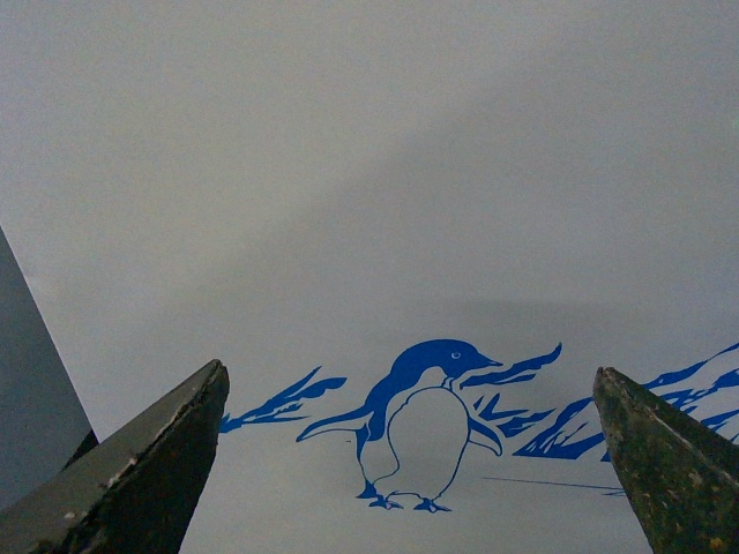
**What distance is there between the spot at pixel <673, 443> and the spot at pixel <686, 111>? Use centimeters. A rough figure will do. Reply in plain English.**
My estimate is 13 cm.

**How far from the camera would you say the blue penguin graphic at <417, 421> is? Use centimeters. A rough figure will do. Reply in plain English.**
The camera is 24 cm from the blue penguin graphic at <417, 421>.

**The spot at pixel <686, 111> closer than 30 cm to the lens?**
Yes

